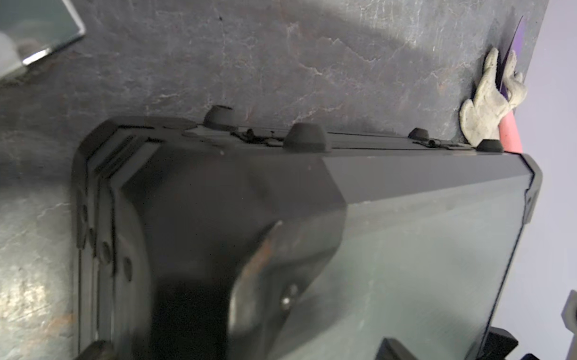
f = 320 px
- distance from the surface at (73, 223) to the surface at (342, 71)? Tell me briefly.
- Between the surface at (73, 223) and the surface at (342, 71), the distance is 19.3 centimeters.
- distance from the surface at (28, 56) to the surface at (492, 51)? Tell me briefly.
- Between the surface at (28, 56) and the surface at (492, 51), the distance is 48.0 centimeters.
- distance from the surface at (193, 88) to the surface at (516, 75)? Tell me briefly.
- Between the surface at (193, 88) and the surface at (516, 75), the distance is 50.2 centimeters.
- What is the distance between the camera and the surface at (28, 56)? Tell me briefly.
- Looking through the camera, the surface at (28, 56) is about 6.0 centimeters away.
